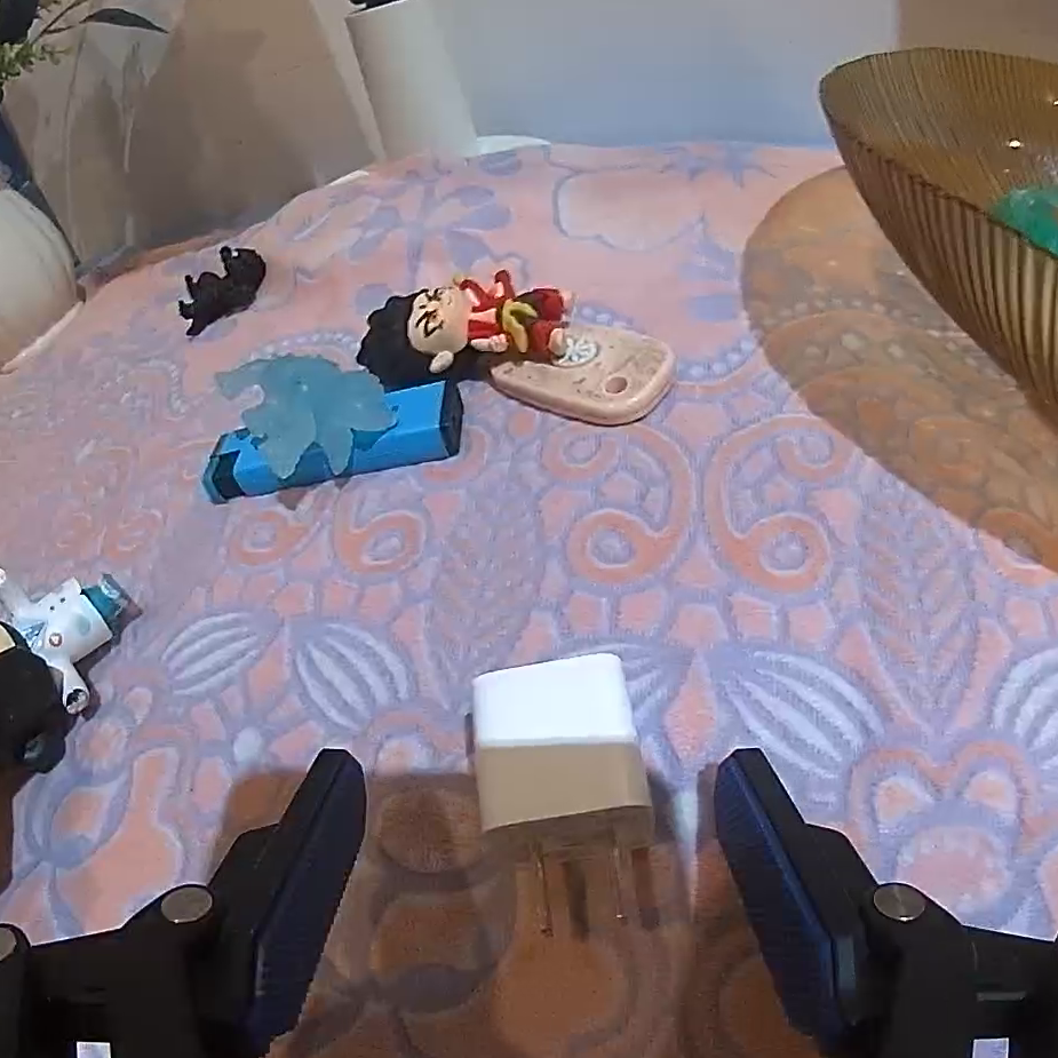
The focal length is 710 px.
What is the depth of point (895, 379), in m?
0.174
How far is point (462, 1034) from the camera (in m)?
0.102
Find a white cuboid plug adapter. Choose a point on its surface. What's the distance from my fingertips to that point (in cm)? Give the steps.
Where the fingertips would meet: at (541, 774), depth ≈ 12.9 cm
White cuboid plug adapter: at (561, 774), depth ≈ 10.4 cm
Forward = object depth - fingertip depth = 10.4 - 12.9 = -2.5 cm
Right of the fingertips ≈ 0.3 cm
Down from the fingertips ≈ -0.7 cm
Straight-line distance = sqrt(forward^2 + right^2 + down^2) = sqrt((-2.5)^2 + 0.3^2 + (-0.7)^2) = 2.6 cm
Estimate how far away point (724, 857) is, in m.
0.113
